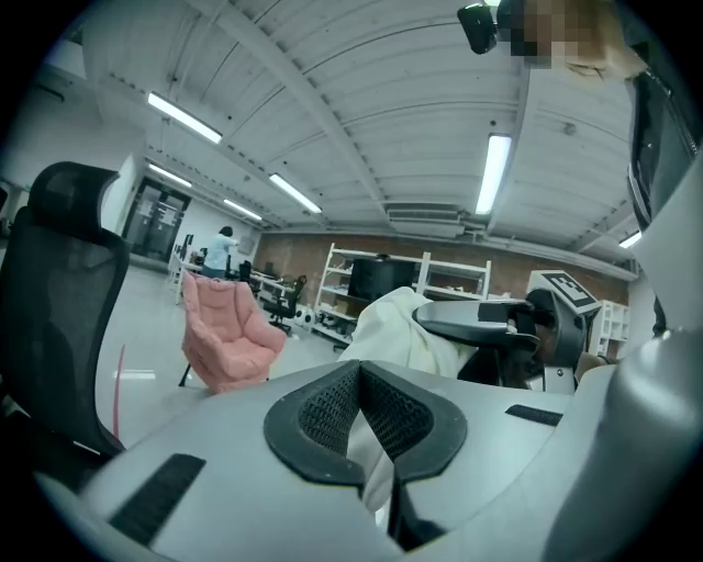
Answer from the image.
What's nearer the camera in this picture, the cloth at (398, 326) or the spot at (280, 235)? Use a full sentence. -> Comparing how far the cloth at (398, 326) and the spot at (280, 235) are from the camera, the nearer is the cloth at (398, 326).
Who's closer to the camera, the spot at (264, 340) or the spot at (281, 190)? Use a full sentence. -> When the spot at (264, 340) and the spot at (281, 190) are compared by distance to the camera, the closer is the spot at (264, 340).
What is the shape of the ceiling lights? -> The ceiling lights are long, narrow rectangles.
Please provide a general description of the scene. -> The photo shows a spacious indoor workspace with a white ceiling, bright elongated lights and a pale floor. A pink padded chair and a black mesh-backed chair stand on the left, while white shelving lines the far wall. A gripper with dark, textured inner surfaces occupies the foreground, and a person is visible in the background.
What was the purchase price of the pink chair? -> The photo cannot show that.
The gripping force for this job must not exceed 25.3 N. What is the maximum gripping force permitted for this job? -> The maximum permitted gripping force is 25.3 N.
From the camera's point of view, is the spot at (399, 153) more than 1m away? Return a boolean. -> true
